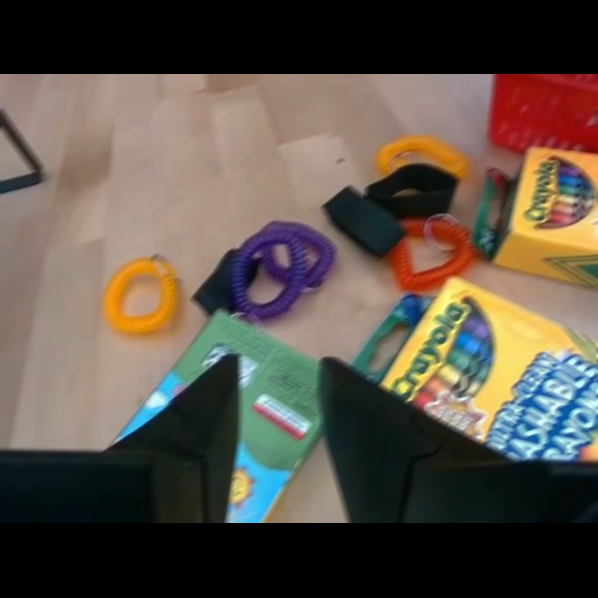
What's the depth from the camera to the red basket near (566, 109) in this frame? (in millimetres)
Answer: 224 millimeters.
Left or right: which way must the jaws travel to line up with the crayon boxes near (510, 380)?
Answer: Right.
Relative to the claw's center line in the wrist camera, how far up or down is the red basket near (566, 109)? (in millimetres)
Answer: Up 81 millimeters.
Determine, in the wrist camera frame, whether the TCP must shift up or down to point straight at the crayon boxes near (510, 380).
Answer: Down.
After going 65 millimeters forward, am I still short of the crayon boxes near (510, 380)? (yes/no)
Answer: No.
